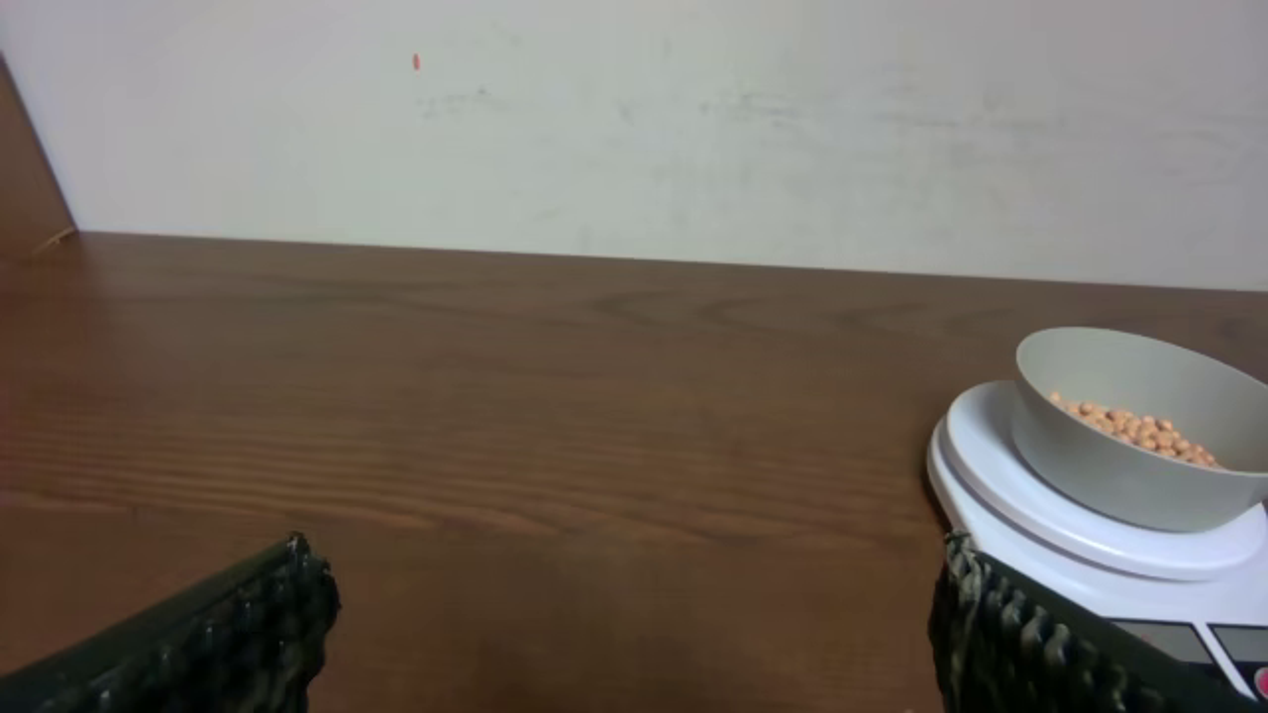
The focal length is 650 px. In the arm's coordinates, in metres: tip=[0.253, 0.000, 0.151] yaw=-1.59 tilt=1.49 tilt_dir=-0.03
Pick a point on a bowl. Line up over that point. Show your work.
Bowl: at (1110, 466)
Where the gripper would land: below the picture
Error right in the picture ≈ 0.209 m
Error up in the picture ≈ 0.148 m
Picture right, in the arm's axes = (cos(yaw), sin(yaw)) = (cos(-1.59), sin(-1.59)) = (-0.019, -1.000)
Picture up, in the arm's axes = (-sin(yaw), cos(yaw)) = (1.000, -0.019)
Move = error right × picture right + error up × picture up = 0.209 × (-0.019, -1.000) + 0.148 × (1.000, -0.019) = (0.144, -0.212) m
Target = tip + move = (0.253, 0.000) + (0.144, -0.212) = (0.397, -0.212) m
Length of the move = √(0.144² + (-0.212)²) = 0.256 m
Lined up before the move (within 0.02 m)? 0.256 ≥ 0.02, so no
